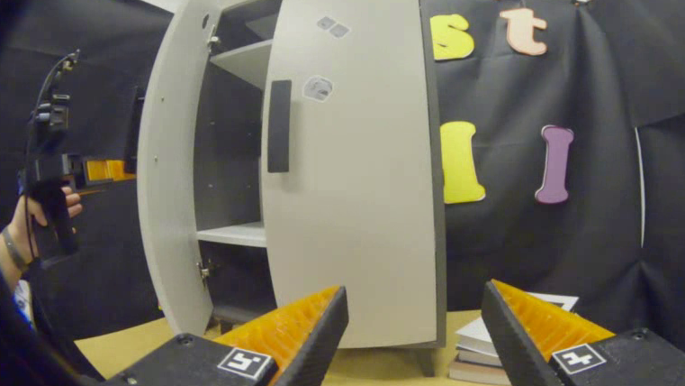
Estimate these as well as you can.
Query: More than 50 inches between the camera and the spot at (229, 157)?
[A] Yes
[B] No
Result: B
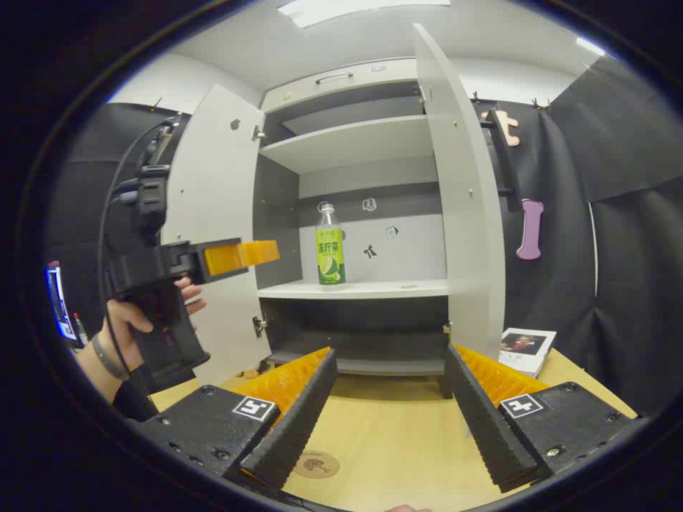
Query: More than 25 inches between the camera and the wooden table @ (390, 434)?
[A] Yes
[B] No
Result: B
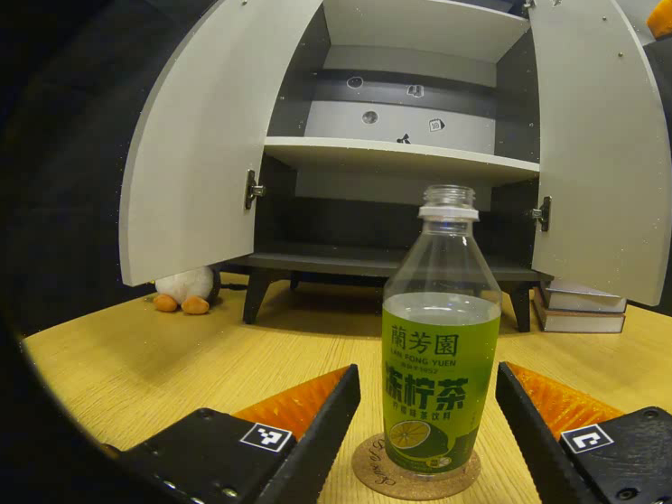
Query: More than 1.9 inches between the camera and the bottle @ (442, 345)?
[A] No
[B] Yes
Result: B
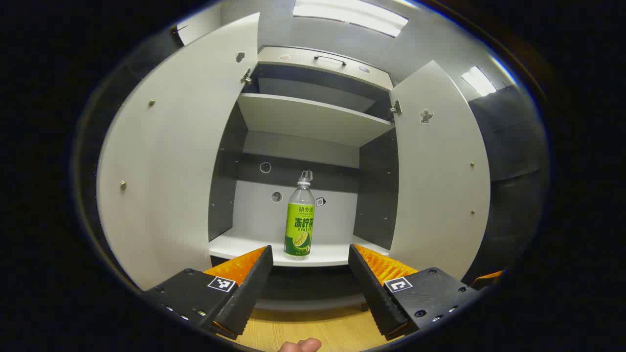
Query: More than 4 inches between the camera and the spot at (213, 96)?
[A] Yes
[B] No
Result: A
